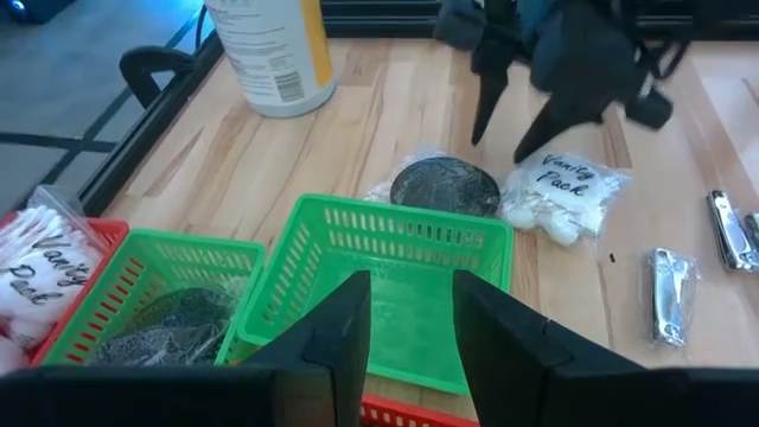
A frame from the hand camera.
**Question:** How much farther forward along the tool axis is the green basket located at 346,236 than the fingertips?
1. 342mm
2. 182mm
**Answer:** 2

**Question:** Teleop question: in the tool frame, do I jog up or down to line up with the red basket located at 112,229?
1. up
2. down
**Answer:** 2

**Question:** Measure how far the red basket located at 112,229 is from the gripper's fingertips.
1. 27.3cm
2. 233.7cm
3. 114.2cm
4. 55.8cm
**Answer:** 1

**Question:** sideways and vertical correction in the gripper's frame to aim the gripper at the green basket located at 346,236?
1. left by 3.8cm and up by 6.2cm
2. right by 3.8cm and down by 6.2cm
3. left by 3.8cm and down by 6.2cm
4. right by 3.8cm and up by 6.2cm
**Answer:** 3

